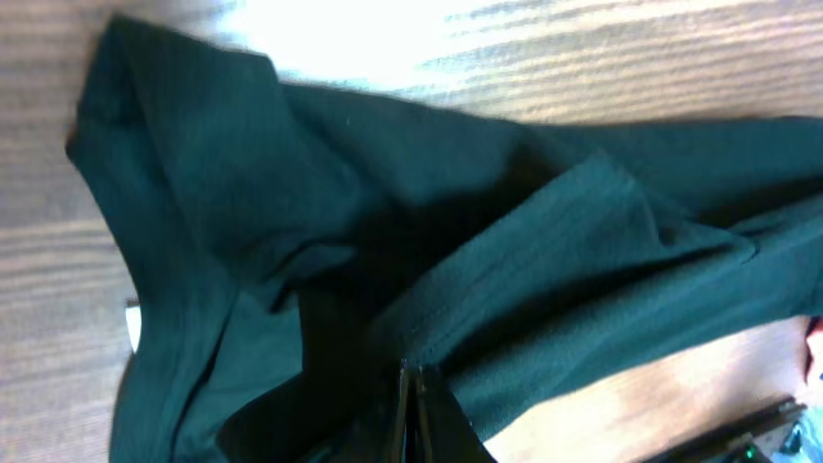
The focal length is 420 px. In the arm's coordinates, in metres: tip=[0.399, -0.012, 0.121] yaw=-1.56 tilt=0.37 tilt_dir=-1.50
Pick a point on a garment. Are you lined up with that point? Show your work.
Garment: at (355, 230)
Going straight down, the gripper lands at: (318, 203)
Error right in the picture ≈ 0.018 m
Error up in the picture ≈ -0.017 m
Picture right, in the arm's axes = (cos(yaw), sin(yaw)) = (cos(-1.56), sin(-1.56)) = (0.011, -1.000)
Picture up, in the arm's axes = (-sin(yaw), cos(yaw)) = (1.000, 0.011)
Move = error right × picture right + error up × picture up = 0.018 × (0.011, -1.000) + (-0.017) × (1.000, 0.011) = (-0.017, -0.018) m
New position = tip + move = (0.399, -0.012) + (-0.017, -0.018) = (0.382, -0.030) m
Distance to move = √((-0.017)² + (-0.018)²) = 0.025 m
Lined up (within 0.02 m)? 0.025 ≥ 0.02, so no
